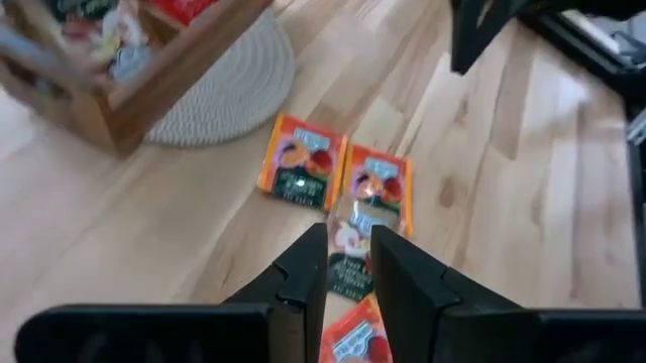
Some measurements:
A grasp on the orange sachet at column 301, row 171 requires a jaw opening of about 0.06 metres.
